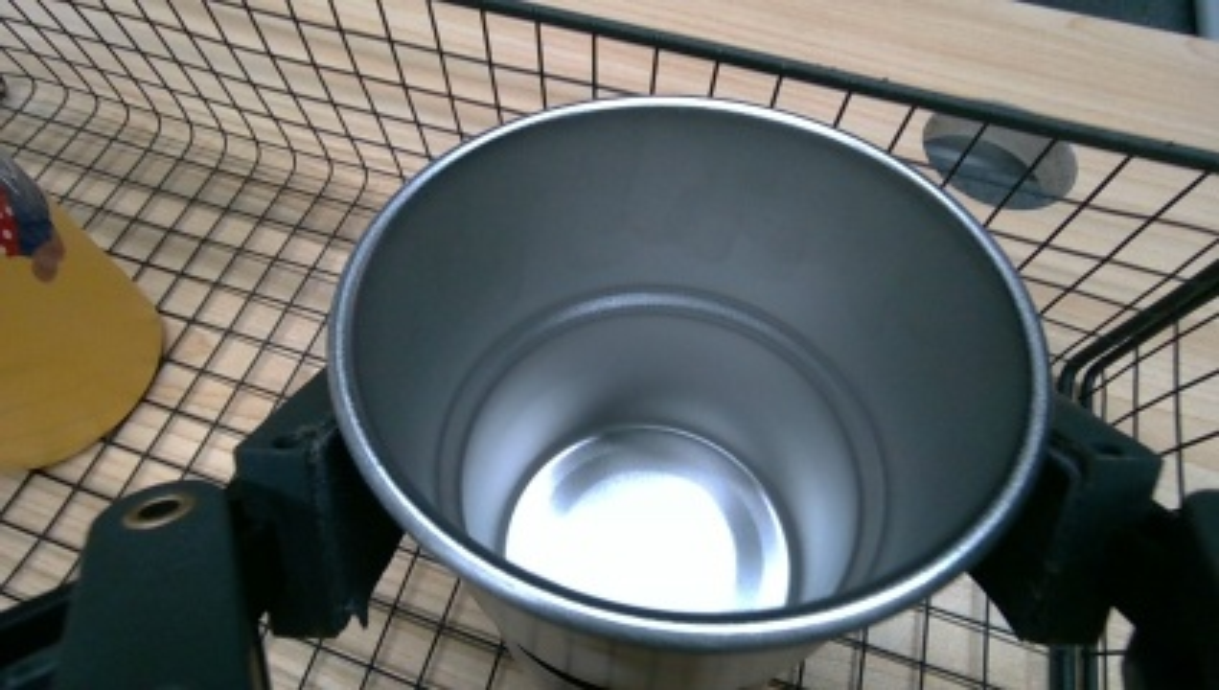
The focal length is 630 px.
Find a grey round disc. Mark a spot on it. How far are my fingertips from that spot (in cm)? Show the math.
Where the fingertips would meet: pixel (657, 392), depth: about 11.2 cm
Grey round disc: pixel (999, 159), depth: about 20.7 cm
Ahead = object depth - fingertip depth = 20.7 - 11.2 = 9.5 cm
Right of the fingertips: about 12.2 cm
Down from the fingertips: about -7.1 cm
Total distance = sqrt(ahead^2 + right^2 + down^2) = sqrt(9.5^2 + 12.2^2 + (-7.1)^2) = 17.0 cm
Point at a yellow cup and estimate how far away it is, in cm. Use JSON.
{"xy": [64, 357], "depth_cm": 14.0}
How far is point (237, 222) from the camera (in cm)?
19.5
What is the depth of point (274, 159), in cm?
20.6
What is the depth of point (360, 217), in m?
0.196
